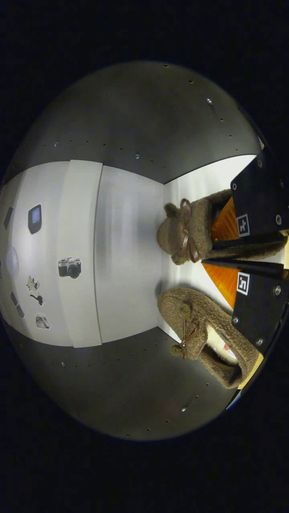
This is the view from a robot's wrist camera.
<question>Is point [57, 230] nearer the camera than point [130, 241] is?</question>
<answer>yes</answer>
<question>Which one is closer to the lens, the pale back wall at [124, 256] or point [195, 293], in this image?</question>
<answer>point [195, 293]</answer>
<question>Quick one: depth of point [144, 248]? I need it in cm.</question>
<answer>24.4 centimetres</answer>
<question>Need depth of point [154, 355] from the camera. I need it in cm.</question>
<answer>18.8 centimetres</answer>
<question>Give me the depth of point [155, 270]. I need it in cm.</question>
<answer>26.2 centimetres</answer>
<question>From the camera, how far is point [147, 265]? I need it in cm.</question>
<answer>25.1 centimetres</answer>
